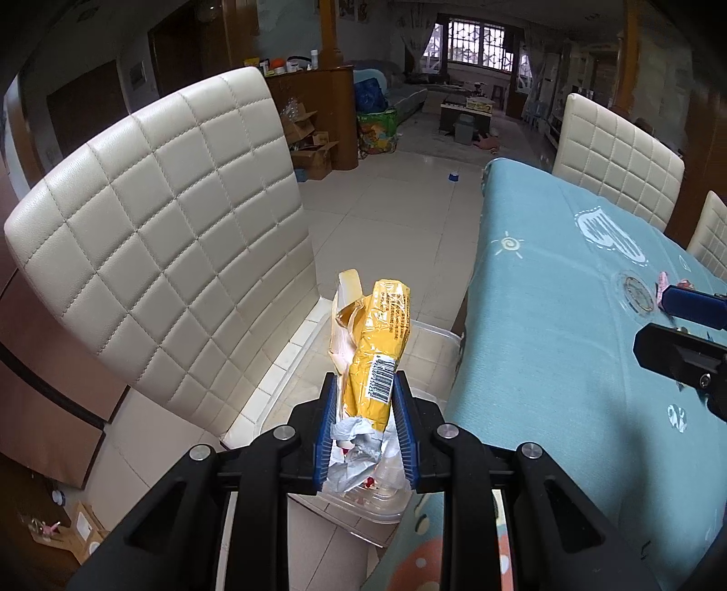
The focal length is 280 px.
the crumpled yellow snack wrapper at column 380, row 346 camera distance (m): 0.123
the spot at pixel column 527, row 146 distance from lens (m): 2.722
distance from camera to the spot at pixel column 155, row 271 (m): 0.252
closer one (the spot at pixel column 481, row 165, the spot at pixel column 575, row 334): spot at pixel column 575, row 334
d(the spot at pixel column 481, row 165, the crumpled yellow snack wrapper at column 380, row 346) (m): 2.659
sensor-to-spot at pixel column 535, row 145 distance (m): 2.806
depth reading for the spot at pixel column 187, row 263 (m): 0.293
